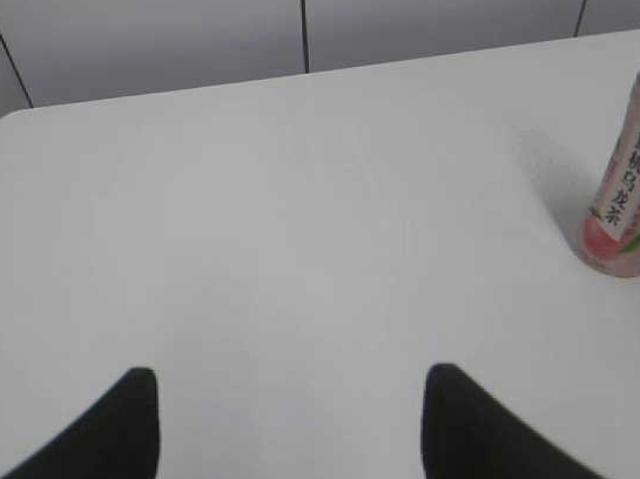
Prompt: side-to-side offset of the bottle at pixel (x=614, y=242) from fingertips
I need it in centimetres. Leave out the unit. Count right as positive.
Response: +24.6

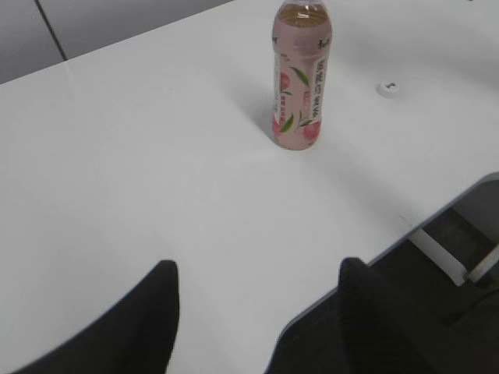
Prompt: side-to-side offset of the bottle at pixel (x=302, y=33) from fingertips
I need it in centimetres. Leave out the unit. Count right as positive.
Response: +4.7

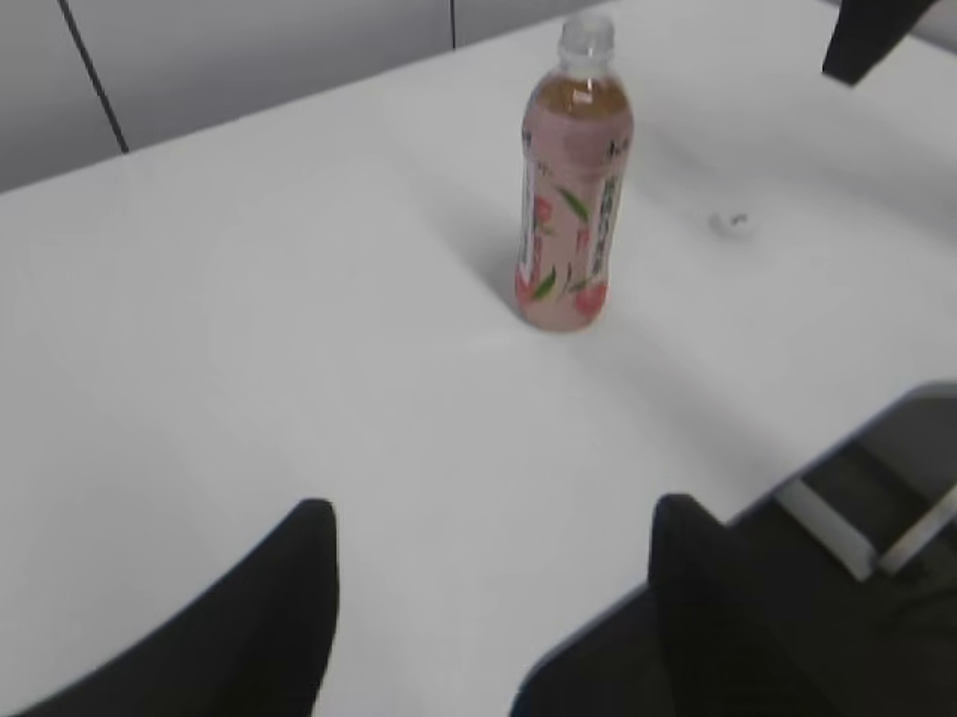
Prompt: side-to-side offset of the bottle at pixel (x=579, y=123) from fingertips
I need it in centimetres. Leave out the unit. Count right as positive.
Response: +4.9

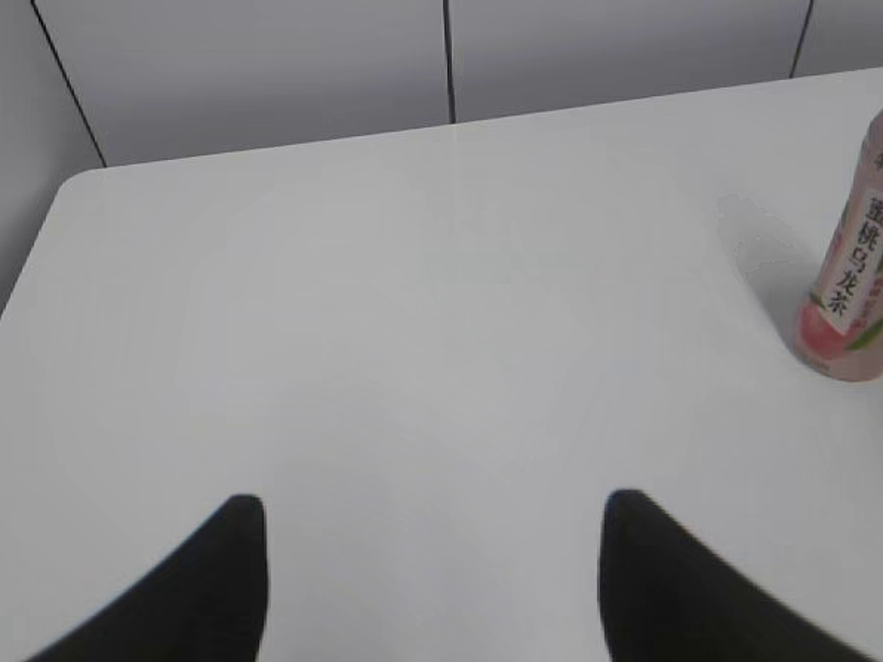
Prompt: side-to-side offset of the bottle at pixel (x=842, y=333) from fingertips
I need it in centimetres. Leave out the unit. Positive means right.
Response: +24.6

